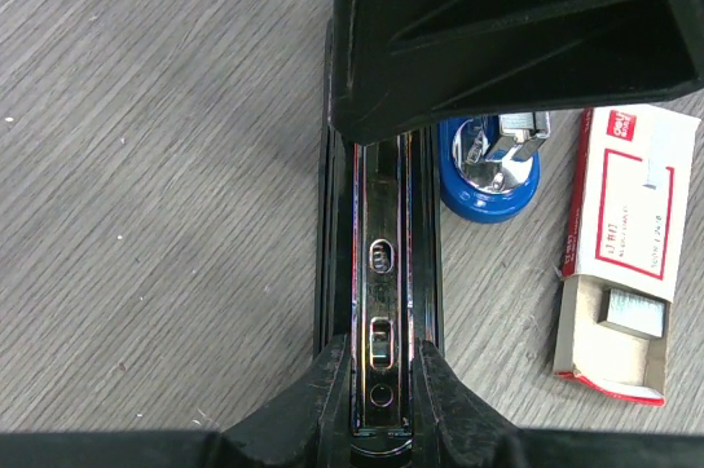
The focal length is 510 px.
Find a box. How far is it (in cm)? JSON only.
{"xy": [628, 207], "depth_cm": 17.1}
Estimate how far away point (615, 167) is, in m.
0.175
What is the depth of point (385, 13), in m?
0.086
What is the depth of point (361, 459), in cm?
13.3
